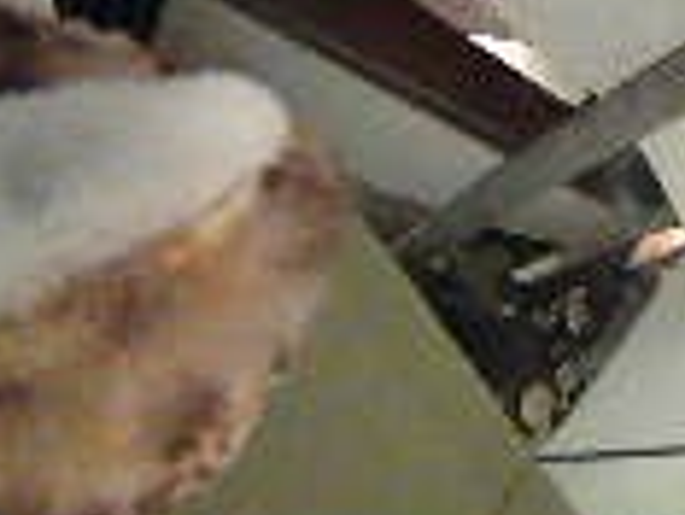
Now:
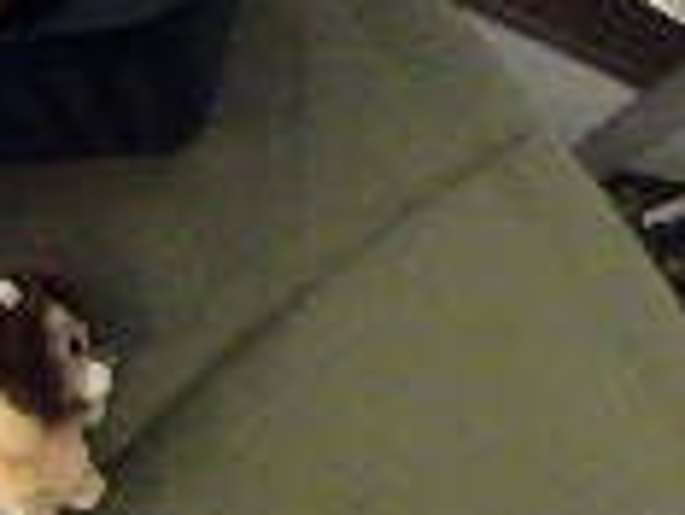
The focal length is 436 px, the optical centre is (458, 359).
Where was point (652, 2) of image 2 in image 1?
[525, 73]
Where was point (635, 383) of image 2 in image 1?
[385, 361]
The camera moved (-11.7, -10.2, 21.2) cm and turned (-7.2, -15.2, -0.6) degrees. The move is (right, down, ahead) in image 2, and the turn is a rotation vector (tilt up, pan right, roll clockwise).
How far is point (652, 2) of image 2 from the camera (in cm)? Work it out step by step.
Match in image 1: (525, 73)
Lens distortion: too large to triangulate
Depth ≈ 351.4 cm
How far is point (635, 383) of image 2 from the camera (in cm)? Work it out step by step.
Match in image 1: (385, 361)
Lens distortion: too large to triangulate
Depth ≈ 42.6 cm
